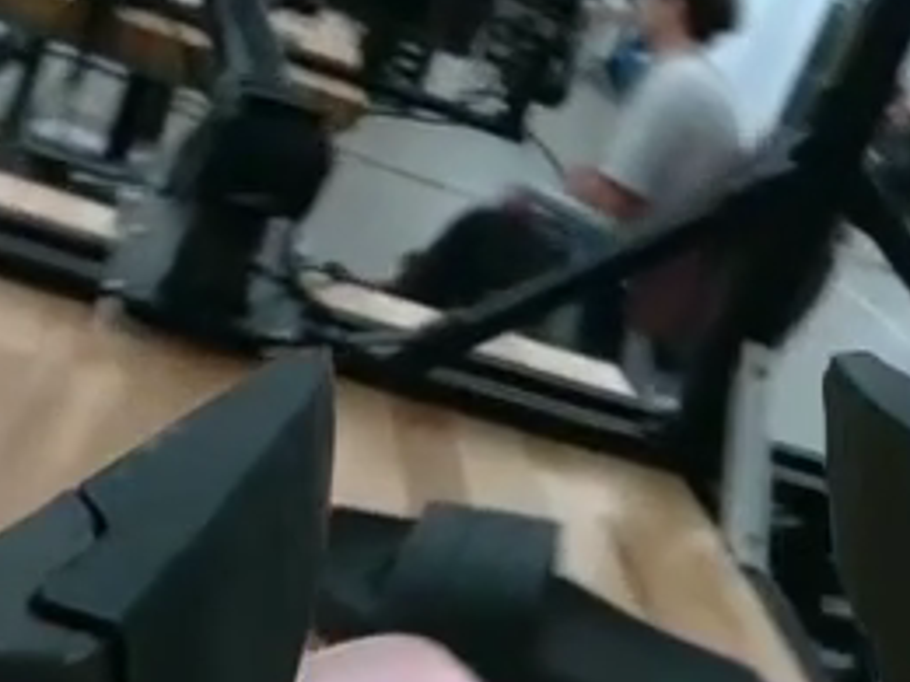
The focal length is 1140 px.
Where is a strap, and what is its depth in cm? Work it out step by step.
Location: (474, 564)
Endpoints: (391, 566), (542, 610)
Size in the image = √((542 - 391)² + (610 - 566)²) = 157 px
True size ≈ 6.9 cm
Depth = focal length × true size / size in the image = 1140 × 6.9 / 157 = 50.1 cm
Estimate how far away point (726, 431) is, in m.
0.814
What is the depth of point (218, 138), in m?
0.705
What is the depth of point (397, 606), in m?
0.486
